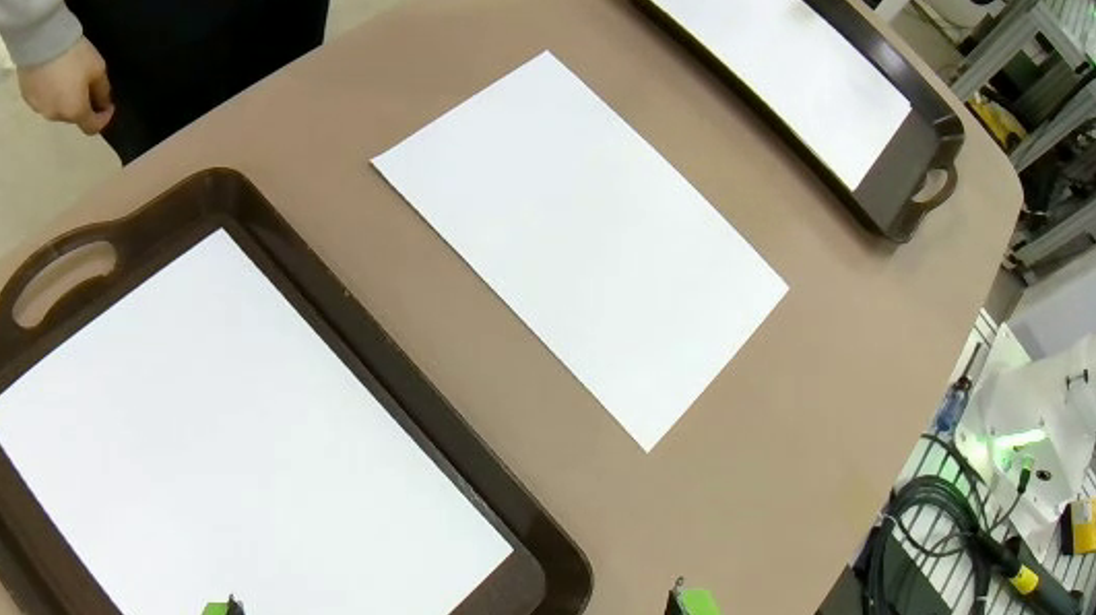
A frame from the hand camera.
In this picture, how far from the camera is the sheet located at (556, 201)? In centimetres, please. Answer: 56.5 centimetres
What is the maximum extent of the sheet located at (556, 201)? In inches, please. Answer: 11.6 inches
